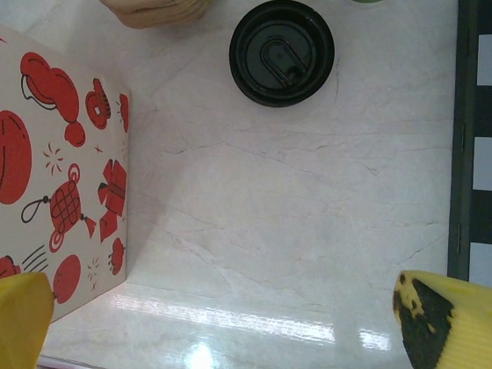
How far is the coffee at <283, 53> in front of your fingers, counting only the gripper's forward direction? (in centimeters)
25.8 centimeters.
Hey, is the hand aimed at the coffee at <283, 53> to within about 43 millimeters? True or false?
False.
